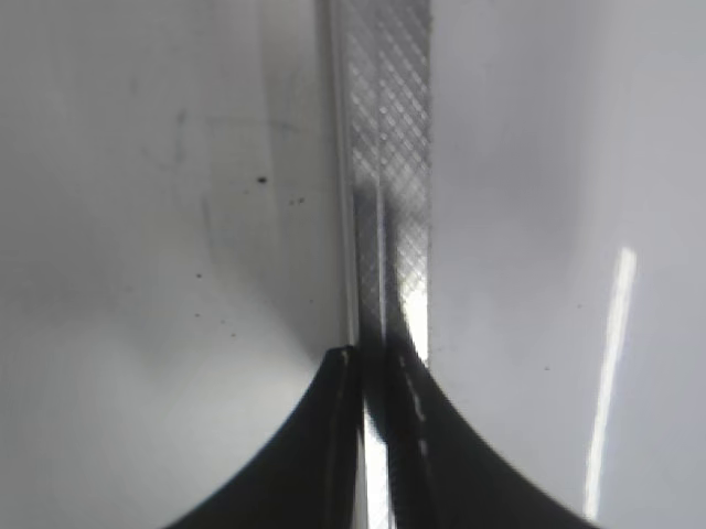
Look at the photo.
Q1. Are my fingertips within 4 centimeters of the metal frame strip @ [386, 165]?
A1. No.

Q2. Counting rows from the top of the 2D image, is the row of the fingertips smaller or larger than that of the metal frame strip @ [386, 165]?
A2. Larger.

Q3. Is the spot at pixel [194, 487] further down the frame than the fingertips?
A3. Yes.

